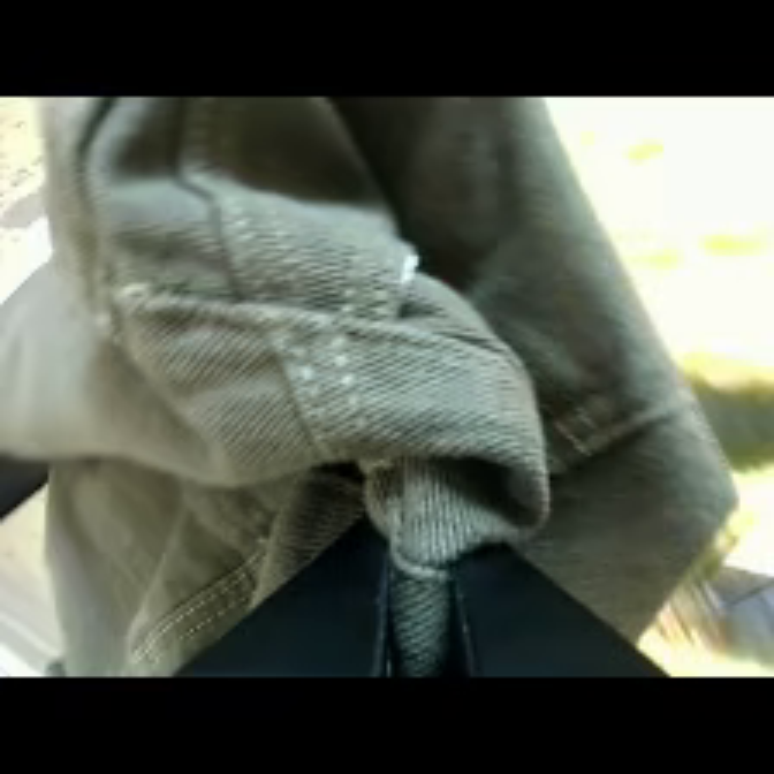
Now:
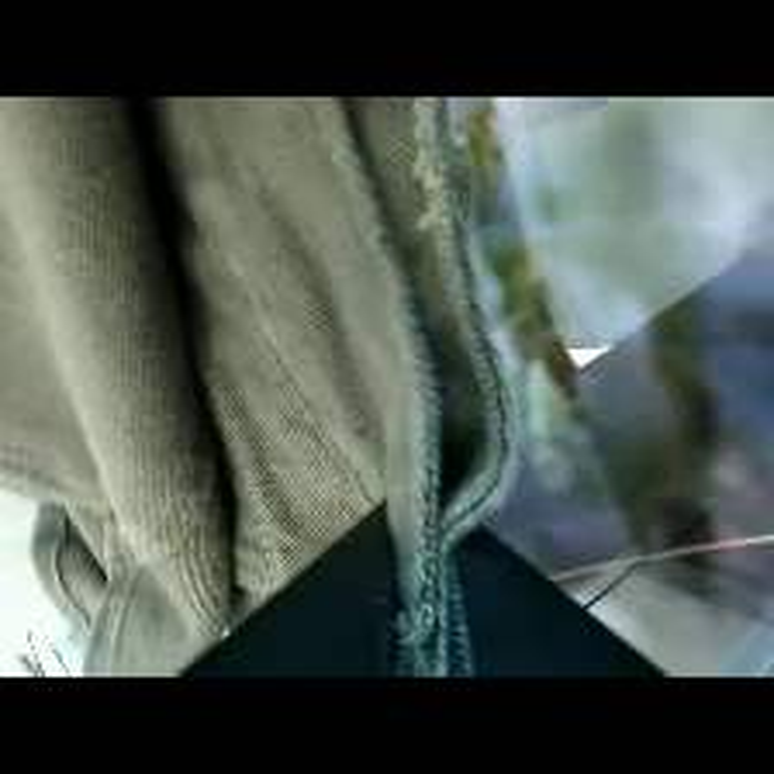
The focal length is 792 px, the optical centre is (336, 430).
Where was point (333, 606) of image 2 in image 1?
on the gripper
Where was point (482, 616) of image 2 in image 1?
on the gripper
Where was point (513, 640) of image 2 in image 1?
on the gripper
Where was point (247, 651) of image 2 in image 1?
on the gripper
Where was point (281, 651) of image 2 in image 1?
on the gripper
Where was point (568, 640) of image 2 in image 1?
on the gripper
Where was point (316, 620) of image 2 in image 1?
on the gripper
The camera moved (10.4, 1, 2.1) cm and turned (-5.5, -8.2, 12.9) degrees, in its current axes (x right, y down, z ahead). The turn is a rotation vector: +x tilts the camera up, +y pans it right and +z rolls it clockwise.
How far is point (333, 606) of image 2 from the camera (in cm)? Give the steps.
Match in image 1: it moves with the camera, so can't triangulate
Depth by eye ≈ 11.5 cm
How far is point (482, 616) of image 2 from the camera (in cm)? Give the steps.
Match in image 1: it moves with the camera, so can't triangulate
Depth by eye ≈ 11.5 cm
